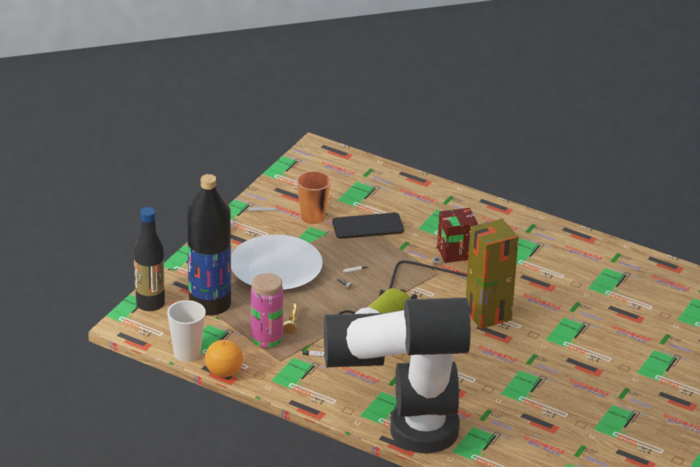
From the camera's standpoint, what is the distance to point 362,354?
437.0 centimetres

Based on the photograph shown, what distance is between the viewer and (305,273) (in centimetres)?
483.1

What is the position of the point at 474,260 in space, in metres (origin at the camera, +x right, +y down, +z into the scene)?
(0.252, 0.055, 4.656)

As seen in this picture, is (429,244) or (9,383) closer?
(429,244)

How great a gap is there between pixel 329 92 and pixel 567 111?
741 mm

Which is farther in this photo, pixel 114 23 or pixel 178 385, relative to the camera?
pixel 114 23

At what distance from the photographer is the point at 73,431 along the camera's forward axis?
19.103 feet

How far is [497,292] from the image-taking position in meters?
4.672

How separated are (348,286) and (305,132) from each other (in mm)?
2223

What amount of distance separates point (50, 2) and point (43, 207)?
88.3cm

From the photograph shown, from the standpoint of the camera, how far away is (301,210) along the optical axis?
4988 millimetres

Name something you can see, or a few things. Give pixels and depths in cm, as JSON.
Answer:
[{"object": "plate", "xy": [277, 260], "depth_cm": 487.4}]

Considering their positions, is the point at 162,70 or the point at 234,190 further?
the point at 162,70

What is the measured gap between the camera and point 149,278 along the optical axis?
4.679 meters

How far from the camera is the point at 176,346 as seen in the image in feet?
15.029

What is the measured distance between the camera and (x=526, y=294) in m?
4.809

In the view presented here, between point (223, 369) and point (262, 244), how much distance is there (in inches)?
17.97

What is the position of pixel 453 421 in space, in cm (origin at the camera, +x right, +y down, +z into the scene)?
(19.9, 36.1, 441.6)
